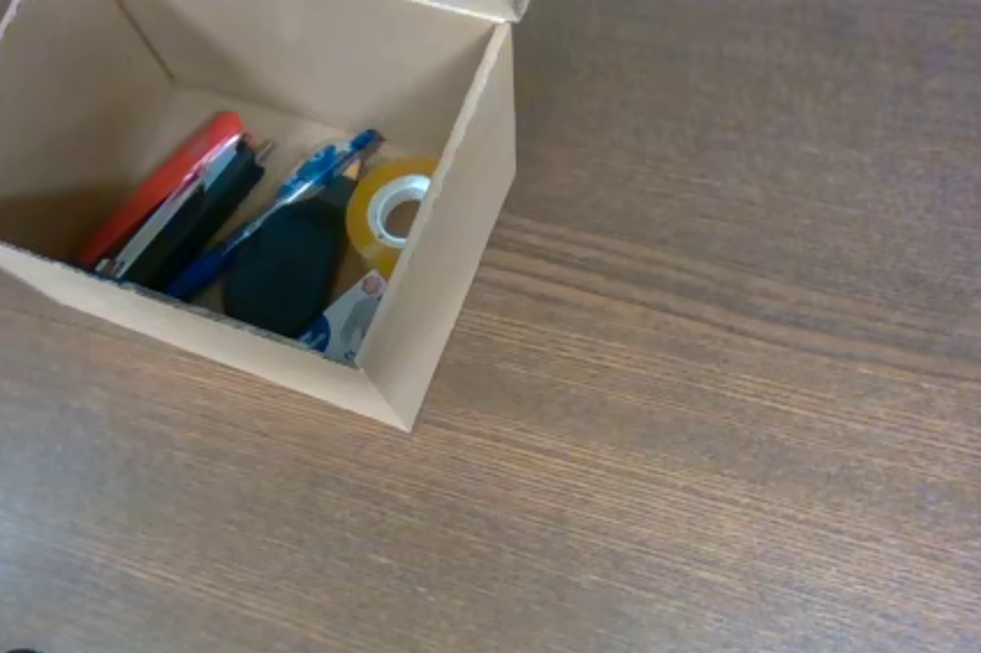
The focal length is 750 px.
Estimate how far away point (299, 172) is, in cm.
35.6
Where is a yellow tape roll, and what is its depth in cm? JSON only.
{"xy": [394, 186], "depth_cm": 34.1}
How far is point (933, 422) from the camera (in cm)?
30.4
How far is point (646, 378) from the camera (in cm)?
32.5
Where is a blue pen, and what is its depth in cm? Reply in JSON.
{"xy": [334, 160], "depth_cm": 35.6}
